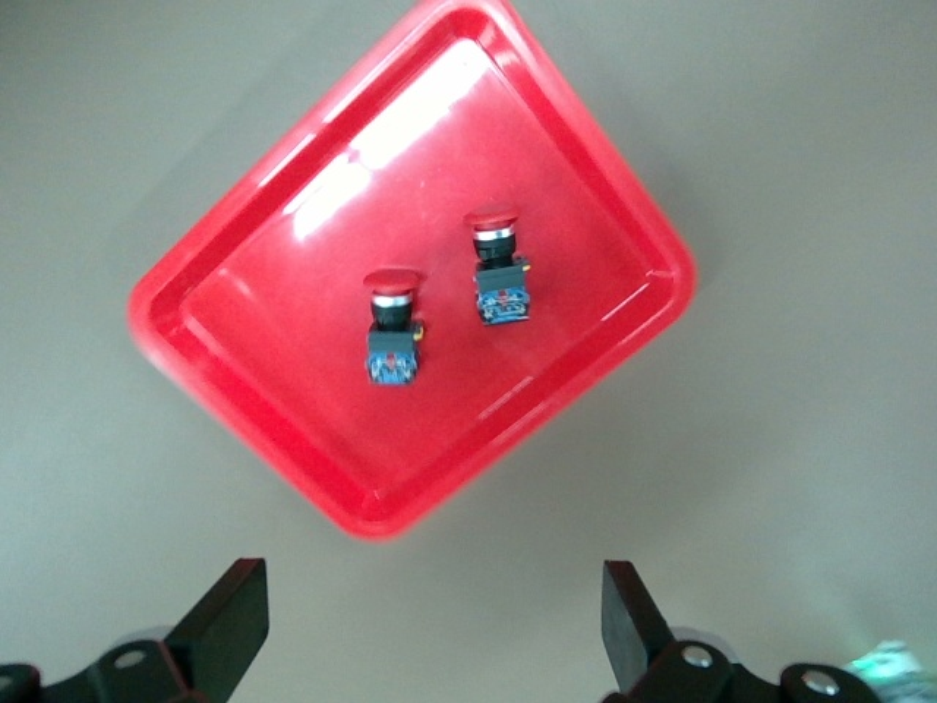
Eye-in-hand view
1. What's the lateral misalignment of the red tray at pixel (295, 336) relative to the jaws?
Roughly 4.8 inches to the left.
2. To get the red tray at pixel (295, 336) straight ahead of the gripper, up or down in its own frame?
Move up.
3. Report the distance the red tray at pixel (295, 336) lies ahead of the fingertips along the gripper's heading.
Something like 10.3 inches.
